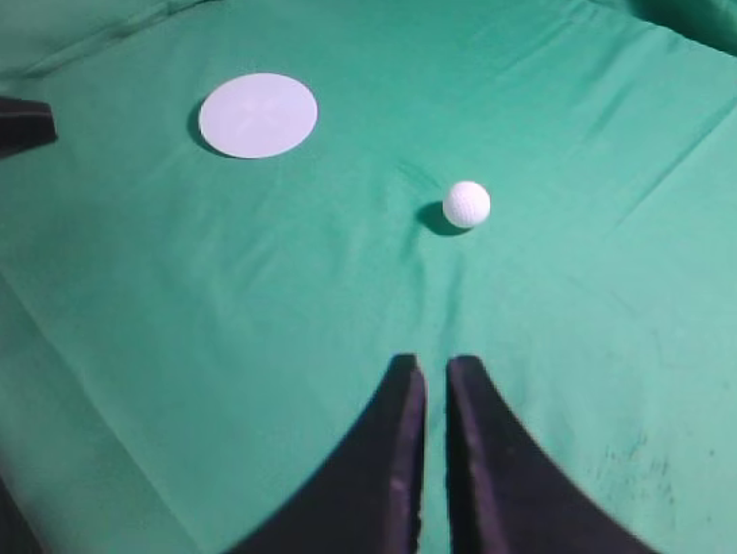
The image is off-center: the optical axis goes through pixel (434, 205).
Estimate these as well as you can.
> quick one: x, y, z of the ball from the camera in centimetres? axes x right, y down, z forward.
(2.8, -0.1, 54.4)
